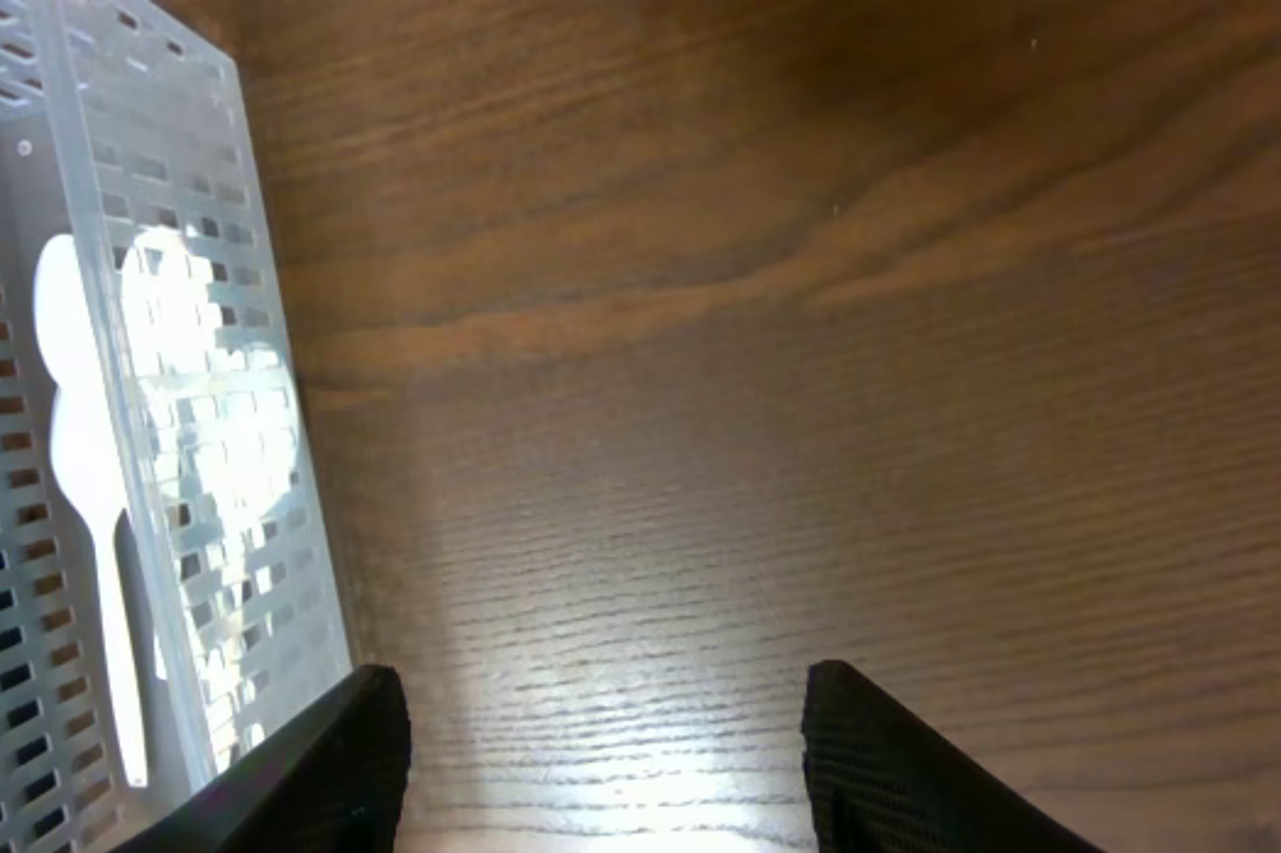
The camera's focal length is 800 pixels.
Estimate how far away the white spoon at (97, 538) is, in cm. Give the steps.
Physical size ≈ 21.1 cm
Edges: (51, 242), (136, 785)
Size in pixels = √((136 − 51)² + (785 − 242)²) = 550 px
Distance = focal length × physical size / size in pixels = 800 × 21.1 / 550 = 30.7 cm
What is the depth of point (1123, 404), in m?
0.23
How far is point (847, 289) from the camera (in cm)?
24.2
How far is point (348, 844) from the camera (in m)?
0.08
